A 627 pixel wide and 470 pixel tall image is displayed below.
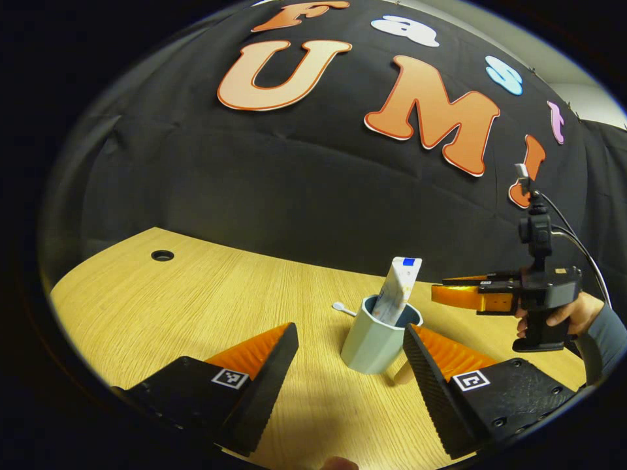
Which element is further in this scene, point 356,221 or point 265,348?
point 356,221

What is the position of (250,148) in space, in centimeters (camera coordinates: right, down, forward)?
(-16.5, -24.1, 45.9)

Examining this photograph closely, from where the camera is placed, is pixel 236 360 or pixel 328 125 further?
pixel 328 125

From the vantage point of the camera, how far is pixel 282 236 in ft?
1.749

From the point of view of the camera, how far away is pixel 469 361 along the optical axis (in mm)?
64

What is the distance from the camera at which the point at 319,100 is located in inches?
15.89

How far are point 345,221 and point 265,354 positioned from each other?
17.41 inches

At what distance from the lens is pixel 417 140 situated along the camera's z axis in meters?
0.414

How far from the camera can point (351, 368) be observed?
0.224 meters

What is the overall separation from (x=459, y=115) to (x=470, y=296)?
522 millimetres

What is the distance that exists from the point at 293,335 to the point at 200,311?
0.222 meters

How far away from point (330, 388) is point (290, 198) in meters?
0.447

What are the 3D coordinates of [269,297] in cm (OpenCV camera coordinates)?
(-8.6, 13.3, 36.8)

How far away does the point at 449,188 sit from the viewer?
454 millimetres

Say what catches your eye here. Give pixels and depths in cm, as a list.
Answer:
- toothpaste tube (398,289): 20.8 cm
- cup (376,341): 19.9 cm

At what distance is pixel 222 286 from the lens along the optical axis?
0.360 m

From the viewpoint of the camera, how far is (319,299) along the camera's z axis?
15.87 inches

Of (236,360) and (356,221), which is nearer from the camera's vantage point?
(236,360)
